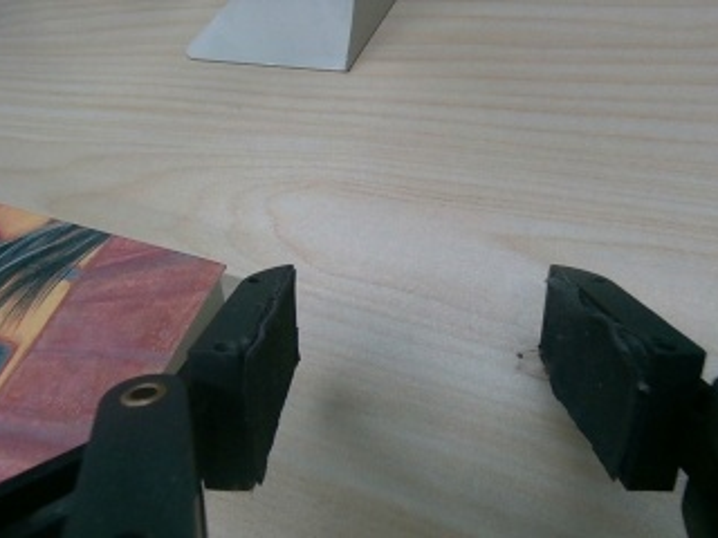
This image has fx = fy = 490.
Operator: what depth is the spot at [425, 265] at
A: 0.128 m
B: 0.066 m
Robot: A: 0.128 m
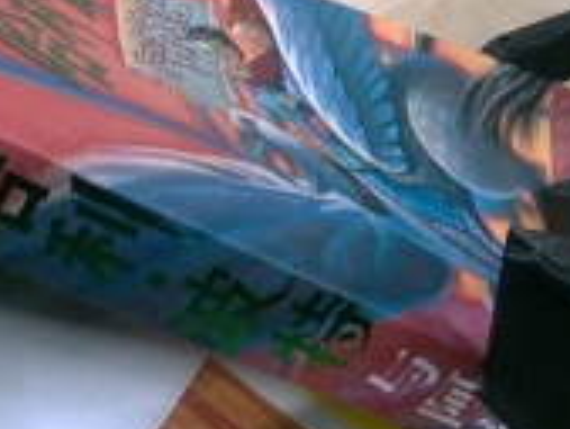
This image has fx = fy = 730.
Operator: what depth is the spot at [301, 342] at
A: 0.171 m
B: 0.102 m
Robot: B: 0.102 m
